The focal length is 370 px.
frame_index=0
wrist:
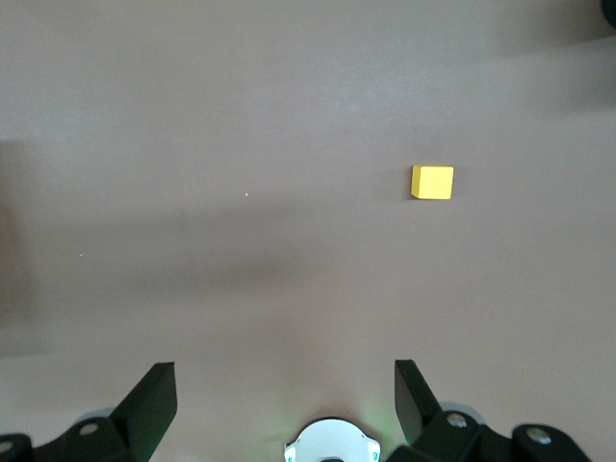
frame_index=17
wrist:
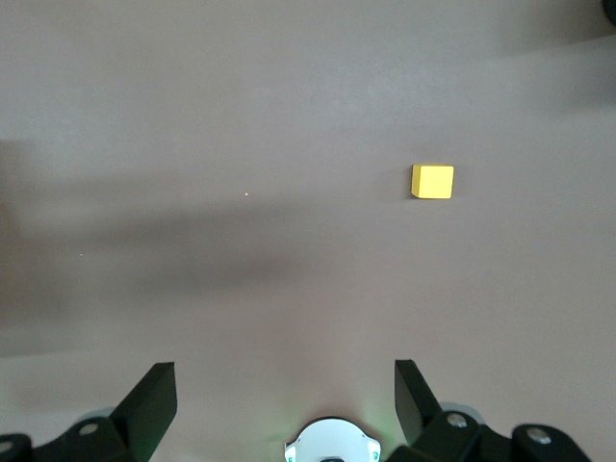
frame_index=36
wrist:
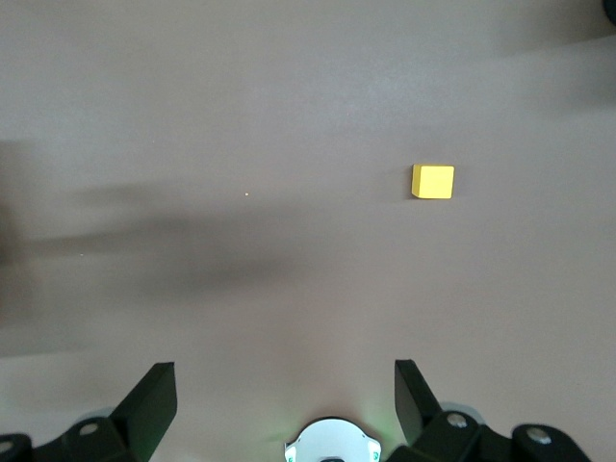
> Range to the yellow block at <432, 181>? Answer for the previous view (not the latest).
0.560 metres
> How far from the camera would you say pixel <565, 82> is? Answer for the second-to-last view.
0.564 metres
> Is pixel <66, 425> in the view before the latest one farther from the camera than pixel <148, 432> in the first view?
yes
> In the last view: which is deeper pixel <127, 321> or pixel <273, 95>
pixel <127, 321>
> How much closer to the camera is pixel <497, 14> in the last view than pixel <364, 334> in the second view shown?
0.130 metres
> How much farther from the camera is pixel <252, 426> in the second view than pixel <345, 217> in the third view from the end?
0.105 metres
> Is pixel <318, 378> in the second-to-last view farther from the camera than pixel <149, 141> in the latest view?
yes
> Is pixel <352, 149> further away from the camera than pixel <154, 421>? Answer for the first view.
yes
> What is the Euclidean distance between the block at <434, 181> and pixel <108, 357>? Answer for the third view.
0.662 metres
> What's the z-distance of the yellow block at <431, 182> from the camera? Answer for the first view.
0.561 metres
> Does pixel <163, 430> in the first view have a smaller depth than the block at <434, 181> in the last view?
yes
